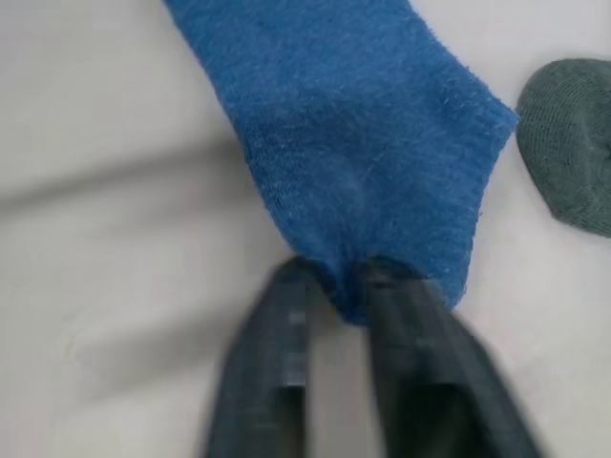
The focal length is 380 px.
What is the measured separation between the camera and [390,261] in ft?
0.307

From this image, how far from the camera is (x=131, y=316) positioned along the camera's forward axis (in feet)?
0.324

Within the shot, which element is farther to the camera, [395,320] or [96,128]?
[96,128]

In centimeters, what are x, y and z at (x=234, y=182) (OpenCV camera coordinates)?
(-1.9, -1.3, 11.2)

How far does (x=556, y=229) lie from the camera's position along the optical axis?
0.131 metres

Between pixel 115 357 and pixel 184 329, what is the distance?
0.71 inches

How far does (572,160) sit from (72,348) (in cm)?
17.1

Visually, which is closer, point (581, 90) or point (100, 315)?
point (100, 315)

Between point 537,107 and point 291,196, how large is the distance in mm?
107

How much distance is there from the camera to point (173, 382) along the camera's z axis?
0.097 metres

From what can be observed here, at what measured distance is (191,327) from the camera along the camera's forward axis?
0.101 m

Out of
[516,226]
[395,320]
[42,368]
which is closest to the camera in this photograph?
[395,320]

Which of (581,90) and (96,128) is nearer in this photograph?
(96,128)

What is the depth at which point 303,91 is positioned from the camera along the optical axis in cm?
10.3

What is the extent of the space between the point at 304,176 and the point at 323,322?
0.041 metres

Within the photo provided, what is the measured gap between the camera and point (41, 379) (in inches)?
3.61

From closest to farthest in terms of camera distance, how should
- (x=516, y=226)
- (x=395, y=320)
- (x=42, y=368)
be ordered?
(x=395, y=320) → (x=42, y=368) → (x=516, y=226)

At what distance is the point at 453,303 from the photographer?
0.111 meters

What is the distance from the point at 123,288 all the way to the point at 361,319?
63 mm

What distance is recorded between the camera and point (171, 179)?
0.356 ft

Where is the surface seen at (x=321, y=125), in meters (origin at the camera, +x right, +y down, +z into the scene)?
(0.006, -0.028, 0.103)

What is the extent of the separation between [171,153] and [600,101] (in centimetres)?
15.8

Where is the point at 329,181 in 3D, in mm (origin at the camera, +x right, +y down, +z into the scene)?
(8, -12, 101)
